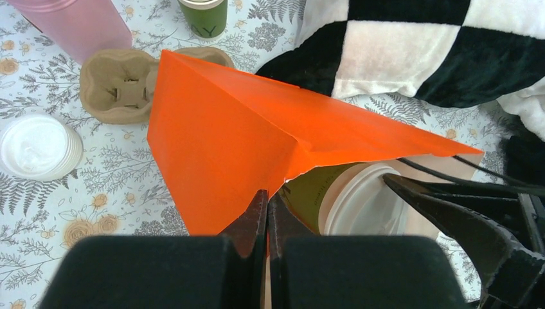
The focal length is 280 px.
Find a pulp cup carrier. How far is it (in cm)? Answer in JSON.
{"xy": [122, 87], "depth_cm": 42.8}
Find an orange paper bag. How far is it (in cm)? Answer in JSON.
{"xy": [232, 129], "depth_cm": 17.9}
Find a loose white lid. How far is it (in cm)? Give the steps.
Position in the image: (35, 145)
Edges: (41, 114), (41, 181)
Size in pixels = 181 - 114 = 67 px
Actual size: about 9.6 cm
Depth = focal length * actual size / size in pixels = 280 * 9.6 / 67 = 40.1 cm
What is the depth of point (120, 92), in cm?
42.6
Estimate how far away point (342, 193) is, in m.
0.20
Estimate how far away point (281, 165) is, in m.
0.14
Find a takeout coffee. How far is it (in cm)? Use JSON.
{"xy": [359, 199], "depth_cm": 20.5}
